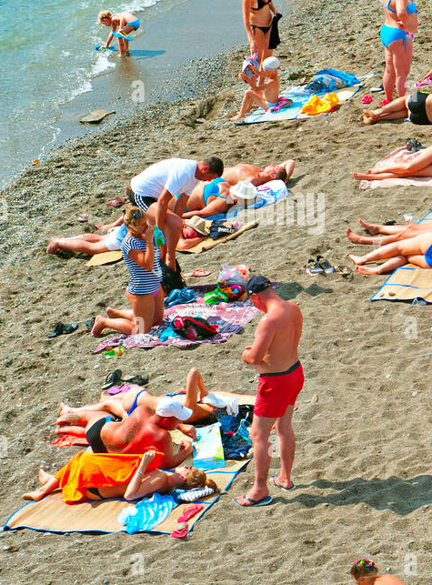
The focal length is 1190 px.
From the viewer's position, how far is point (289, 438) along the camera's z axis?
7.58 meters

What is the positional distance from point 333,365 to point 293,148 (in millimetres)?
4094

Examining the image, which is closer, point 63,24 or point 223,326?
point 223,326

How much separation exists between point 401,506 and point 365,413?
1128mm

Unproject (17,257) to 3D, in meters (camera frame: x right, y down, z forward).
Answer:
(-1.97, -0.35, 11.97)

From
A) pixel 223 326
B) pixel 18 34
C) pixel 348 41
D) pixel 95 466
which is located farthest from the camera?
pixel 18 34

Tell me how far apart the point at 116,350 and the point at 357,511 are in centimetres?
312

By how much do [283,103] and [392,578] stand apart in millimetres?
8171

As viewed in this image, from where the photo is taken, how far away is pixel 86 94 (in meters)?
15.6

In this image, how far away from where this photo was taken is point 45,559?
7.57 m

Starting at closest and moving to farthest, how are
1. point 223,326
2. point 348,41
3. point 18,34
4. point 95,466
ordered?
1. point 95,466
2. point 223,326
3. point 348,41
4. point 18,34

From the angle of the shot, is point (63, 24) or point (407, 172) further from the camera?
point (63, 24)

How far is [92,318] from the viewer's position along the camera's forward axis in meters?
10.4

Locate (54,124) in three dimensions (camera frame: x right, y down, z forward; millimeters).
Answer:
(-2013, -2099, 14932)

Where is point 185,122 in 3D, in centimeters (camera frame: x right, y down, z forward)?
(-35, -199, 1397)

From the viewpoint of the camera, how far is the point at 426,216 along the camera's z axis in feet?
34.5

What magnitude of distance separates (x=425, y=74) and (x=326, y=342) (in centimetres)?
500

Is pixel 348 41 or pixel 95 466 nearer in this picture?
pixel 95 466

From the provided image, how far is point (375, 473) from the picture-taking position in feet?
25.1

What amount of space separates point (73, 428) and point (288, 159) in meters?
4.49

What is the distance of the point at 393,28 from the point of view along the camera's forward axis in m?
12.2

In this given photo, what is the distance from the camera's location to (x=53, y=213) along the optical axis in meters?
12.7

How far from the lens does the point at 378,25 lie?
49.6 ft
